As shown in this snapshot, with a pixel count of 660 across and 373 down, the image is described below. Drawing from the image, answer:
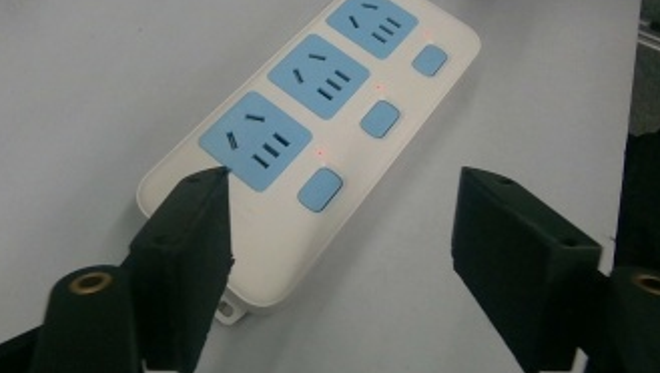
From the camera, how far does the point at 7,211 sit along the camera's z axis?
17.7 cm

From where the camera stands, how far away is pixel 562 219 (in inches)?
3.14

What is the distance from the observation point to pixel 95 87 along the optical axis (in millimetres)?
204

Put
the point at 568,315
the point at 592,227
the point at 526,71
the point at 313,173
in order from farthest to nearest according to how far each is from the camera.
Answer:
the point at 526,71 → the point at 592,227 → the point at 313,173 → the point at 568,315

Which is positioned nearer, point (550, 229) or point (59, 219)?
point (550, 229)

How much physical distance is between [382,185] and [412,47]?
66mm

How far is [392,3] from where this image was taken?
210 mm

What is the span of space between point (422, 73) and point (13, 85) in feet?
0.637

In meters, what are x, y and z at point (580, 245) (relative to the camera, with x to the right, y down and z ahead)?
(0.040, 0.009, 0.072)

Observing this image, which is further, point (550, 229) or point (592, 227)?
point (592, 227)

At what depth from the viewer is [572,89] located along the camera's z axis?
9.61 inches

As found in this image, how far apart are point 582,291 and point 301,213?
0.106 m

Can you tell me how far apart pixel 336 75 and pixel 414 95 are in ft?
0.116

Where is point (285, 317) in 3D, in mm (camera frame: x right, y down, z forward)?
(-18, 53, 178)

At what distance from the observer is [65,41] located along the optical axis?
21.1 cm

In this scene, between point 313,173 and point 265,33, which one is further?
point 265,33

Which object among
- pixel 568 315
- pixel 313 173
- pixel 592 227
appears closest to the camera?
pixel 568 315

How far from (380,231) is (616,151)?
13.6 centimetres

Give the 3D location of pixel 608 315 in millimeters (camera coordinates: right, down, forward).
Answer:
(42, 19, 68)

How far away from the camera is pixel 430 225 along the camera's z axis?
0.663 feet

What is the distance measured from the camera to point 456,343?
0.184 meters

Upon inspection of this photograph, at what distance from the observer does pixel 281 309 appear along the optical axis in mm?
179
